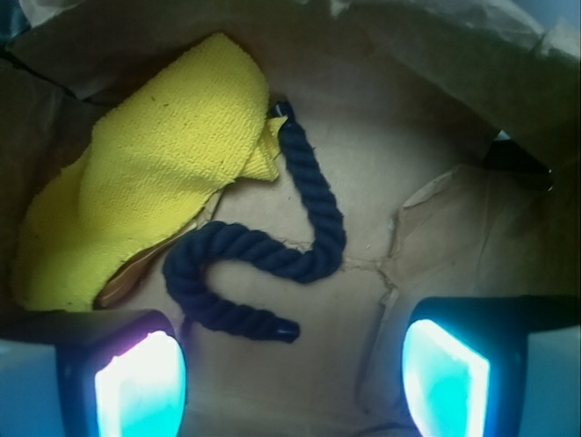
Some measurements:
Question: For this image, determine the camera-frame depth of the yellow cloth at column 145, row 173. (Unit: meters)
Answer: 0.154 meters

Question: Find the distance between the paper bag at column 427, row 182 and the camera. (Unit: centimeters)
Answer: 15.5 centimeters

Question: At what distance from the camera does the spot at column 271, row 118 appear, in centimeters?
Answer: 16.1 centimeters

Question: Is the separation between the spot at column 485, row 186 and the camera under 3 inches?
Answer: no

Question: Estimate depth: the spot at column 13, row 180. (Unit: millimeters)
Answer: 145 millimeters

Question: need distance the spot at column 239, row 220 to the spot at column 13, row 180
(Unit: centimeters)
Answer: 12.0 centimeters

